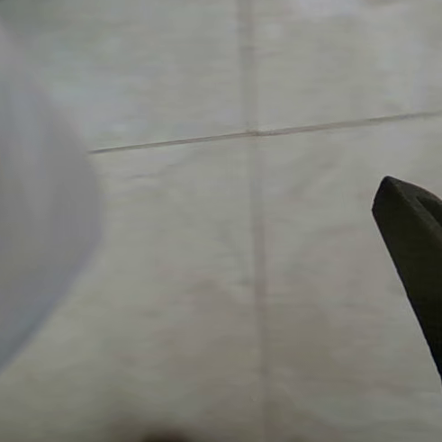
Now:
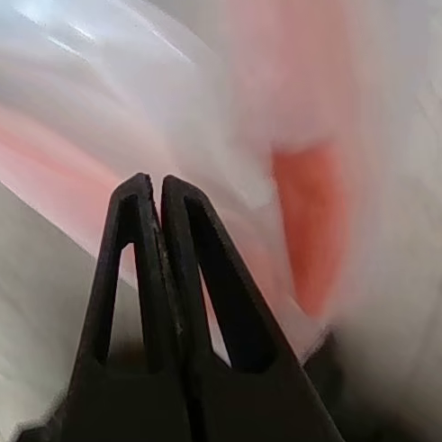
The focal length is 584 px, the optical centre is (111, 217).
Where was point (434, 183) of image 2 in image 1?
[224, 281]
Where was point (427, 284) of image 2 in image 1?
[251, 373]
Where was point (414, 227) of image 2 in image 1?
[222, 324]
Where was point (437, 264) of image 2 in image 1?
[253, 351]
